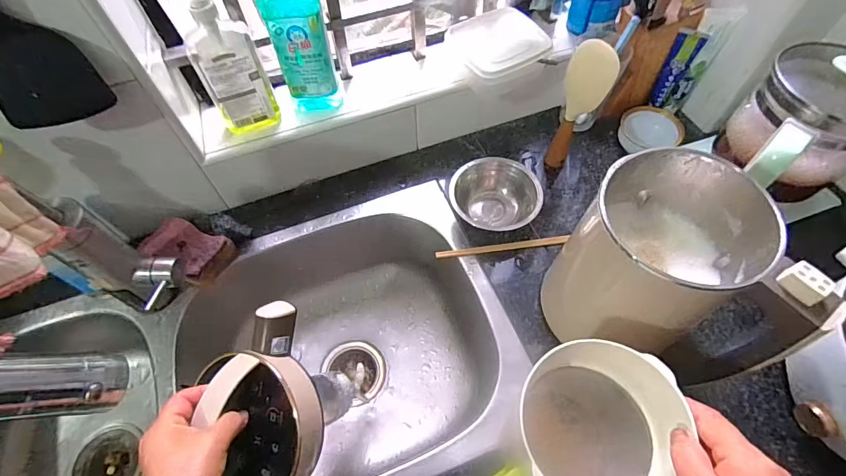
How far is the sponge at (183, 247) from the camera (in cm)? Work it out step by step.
Edges: (155, 230), (224, 269)
Actual size ≈ 11.7 cm
Size in the image = √((224 − 155)² + (269 − 230)²) = 79 px
Focal length ≈ 420 px
Distance from the camera = focal length × actual size ÷ size in the image = 420 × 11.7 ÷ 79 = 62.2 cm
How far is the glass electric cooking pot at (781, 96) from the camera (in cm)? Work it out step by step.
Edges: (795, 44), (794, 201)
Actual size ≈ 20.1 cm
Size in the image = √((795 − 794)² + (201 − 44)²) = 157 px
Distance from the camera = focal length × actual size ÷ size in the image = 420 × 20.1 ÷ 157 = 53.8 cm
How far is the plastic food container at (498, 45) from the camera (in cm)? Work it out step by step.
Edges: (469, 84), (549, 36)
Actual size ≈ 14.6 cm
Size in the image = √((549 − 469)² + (84 − 36)²) = 93 px
Distance from the camera = focal length × actual size ÷ size in the image = 420 × 14.6 ÷ 93 = 65.9 cm
